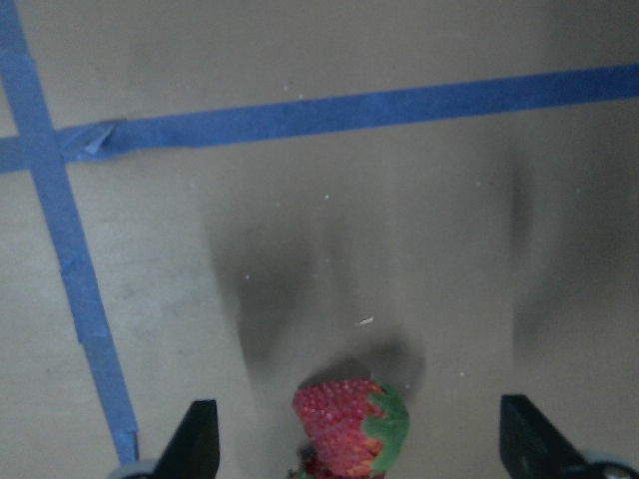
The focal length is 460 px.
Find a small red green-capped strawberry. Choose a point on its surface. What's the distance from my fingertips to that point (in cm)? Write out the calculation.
Where the fingertips would meet: at (356, 407), depth ≈ 16.0 cm
Small red green-capped strawberry: at (353, 418), depth ≈ 14.3 cm
Forward = object depth - fingertip depth = 14.3 - 16.0 = -1.7 cm
Right of the fingertips ≈ -0.2 cm
Down from the fingertips ≈ -0.3 cm
Straight-line distance = √(forward² + right² + down²) = √((-1.7)² + (-0.2)² + (-0.3)²) = 1.7 cm
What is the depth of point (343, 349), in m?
0.16
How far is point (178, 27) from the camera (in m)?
0.13
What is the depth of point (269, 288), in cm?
15.4
